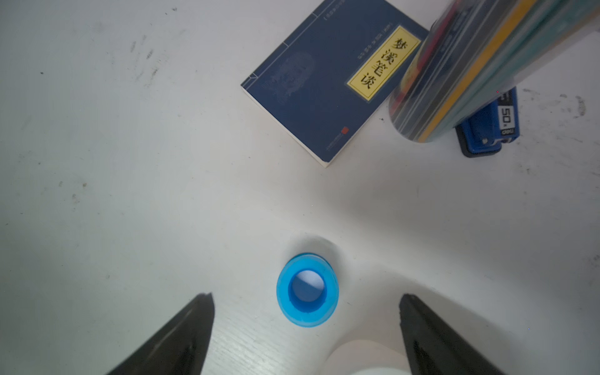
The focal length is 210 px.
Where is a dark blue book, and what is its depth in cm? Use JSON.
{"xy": [324, 94], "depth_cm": 22.7}
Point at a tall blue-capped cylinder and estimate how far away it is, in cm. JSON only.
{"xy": [470, 65], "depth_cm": 12.9}
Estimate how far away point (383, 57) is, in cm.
23.1
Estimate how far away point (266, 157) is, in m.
0.228
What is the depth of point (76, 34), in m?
0.264
